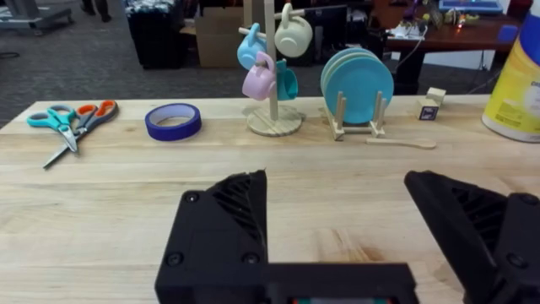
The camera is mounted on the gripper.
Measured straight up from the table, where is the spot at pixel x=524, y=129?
1.0 inches
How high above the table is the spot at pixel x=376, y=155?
0.0 inches
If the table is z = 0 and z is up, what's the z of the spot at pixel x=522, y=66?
4.6 inches
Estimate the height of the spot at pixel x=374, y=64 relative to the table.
4.5 inches
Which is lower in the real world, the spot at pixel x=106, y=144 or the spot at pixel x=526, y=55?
the spot at pixel x=106, y=144
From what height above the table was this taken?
11.6 inches
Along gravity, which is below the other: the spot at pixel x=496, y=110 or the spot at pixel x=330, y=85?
the spot at pixel x=496, y=110
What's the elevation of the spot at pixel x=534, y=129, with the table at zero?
1.1 inches
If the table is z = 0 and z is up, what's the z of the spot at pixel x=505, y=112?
1.6 inches
